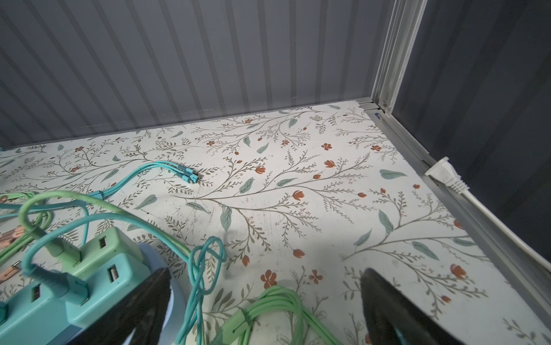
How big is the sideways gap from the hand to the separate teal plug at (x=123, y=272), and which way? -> 9.9 centimeters to the left, more or less.
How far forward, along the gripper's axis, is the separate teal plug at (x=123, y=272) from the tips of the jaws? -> 3.0 centimeters in the pointing direction.
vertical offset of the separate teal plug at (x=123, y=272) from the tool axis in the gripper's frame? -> Move the gripper 3.5 centimeters down.
